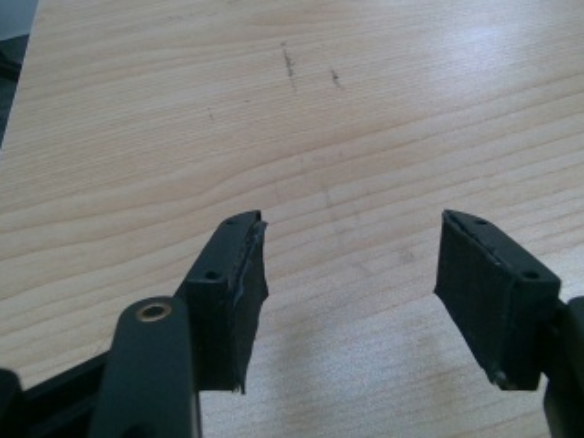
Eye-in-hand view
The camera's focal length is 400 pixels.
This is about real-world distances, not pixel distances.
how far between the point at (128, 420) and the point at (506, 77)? roughly 0.198 m
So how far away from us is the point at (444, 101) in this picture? roughly 0.176 m
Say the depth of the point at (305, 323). roughly 0.132 m
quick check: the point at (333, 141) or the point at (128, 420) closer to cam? the point at (128, 420)
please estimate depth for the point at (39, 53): roughly 0.242 m
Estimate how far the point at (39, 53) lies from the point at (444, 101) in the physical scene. roughly 0.236 m
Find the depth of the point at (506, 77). roughly 0.178 m
